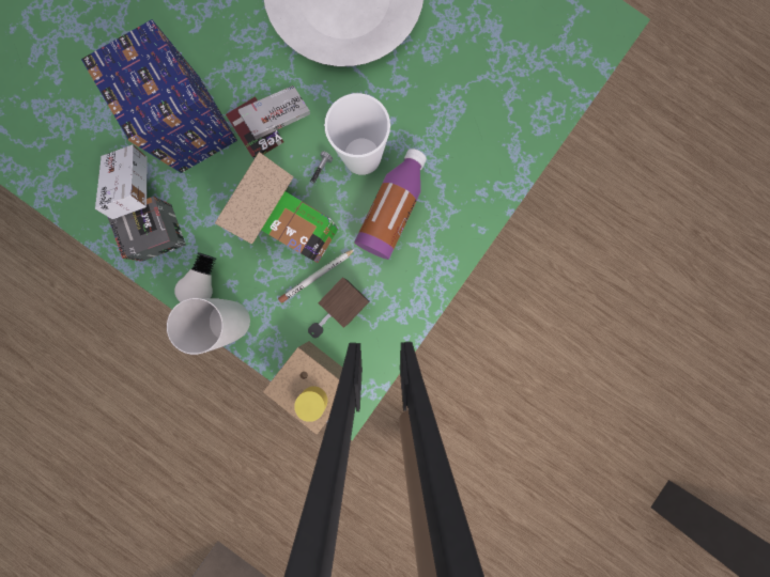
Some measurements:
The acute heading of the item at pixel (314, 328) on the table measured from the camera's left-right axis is 47°.
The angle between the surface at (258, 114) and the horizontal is 9°.
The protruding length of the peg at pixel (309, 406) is 2 cm.
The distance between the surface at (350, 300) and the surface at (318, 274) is 8 cm.
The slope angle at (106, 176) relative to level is 22°.
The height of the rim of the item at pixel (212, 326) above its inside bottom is 8 cm.
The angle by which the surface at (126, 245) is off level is 0°.
